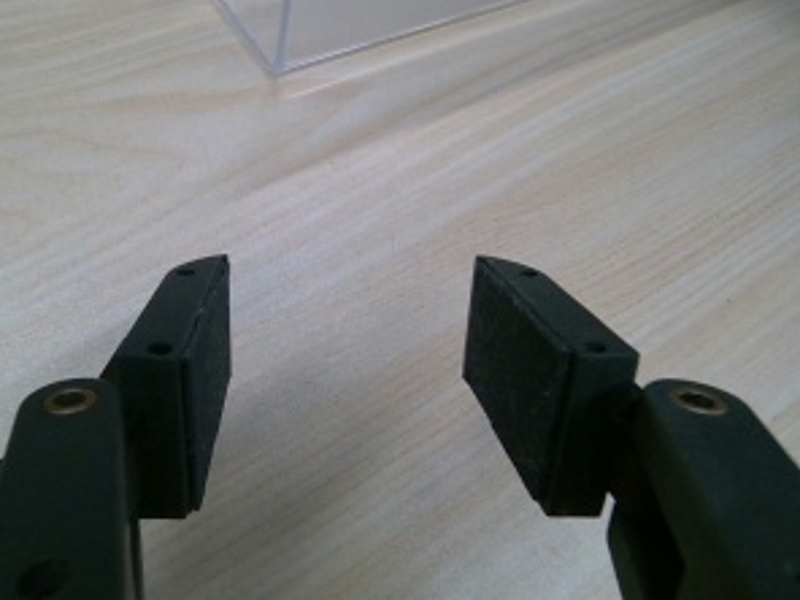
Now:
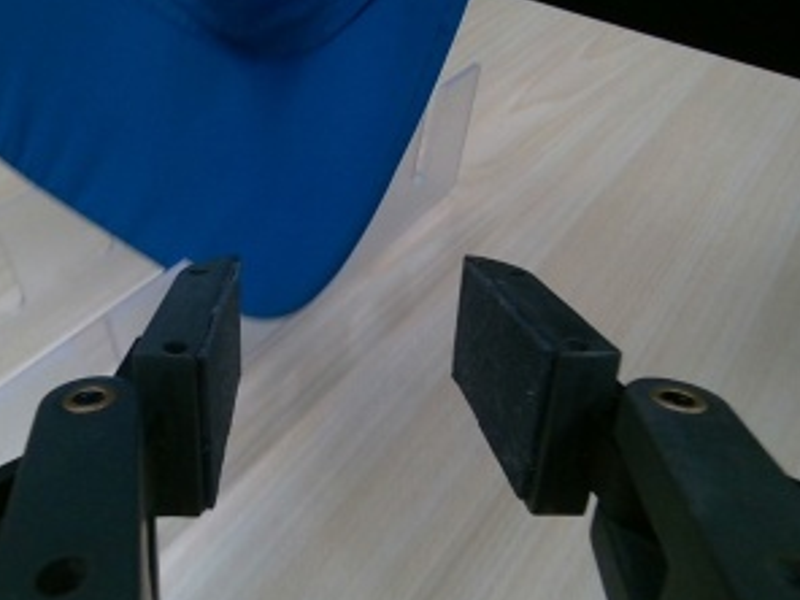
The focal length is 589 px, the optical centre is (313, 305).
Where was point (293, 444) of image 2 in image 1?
[671, 45]
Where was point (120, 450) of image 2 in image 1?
on the gripper
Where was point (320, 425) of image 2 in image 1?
[695, 41]
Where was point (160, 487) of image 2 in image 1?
on the gripper
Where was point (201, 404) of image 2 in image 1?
on the gripper
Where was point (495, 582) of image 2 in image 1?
out of view
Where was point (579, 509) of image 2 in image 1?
on the gripper
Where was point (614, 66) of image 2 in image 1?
out of view
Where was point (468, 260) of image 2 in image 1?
on the gripper
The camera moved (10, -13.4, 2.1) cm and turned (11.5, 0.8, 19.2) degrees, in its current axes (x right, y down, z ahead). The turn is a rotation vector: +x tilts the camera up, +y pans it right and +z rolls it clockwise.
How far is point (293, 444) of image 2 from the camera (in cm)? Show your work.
Match in image 1: (671, 45)
Lens distortion: small
Corrected for the turn = (671, 45) rotated by (-11.5, -0.8, -19.2) degrees = (555, 85)
Shift in y = 85 - 444 = -359 px
Pixels from centre = 85 - 305 = -220 px
Depth = (focal length * move down - pixels from centre * move ahead) / shift = (589 * (-13.4) - (-220) * 2.1) / (-359) = (-7892.6 - (-462)) / (-359) = -7430.6 / (-359) = 20.7 cm
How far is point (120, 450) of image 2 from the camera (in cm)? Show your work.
Match in image 1: it moves with the camera, so can't triangulate
Estimated depth: about 6.4 cm
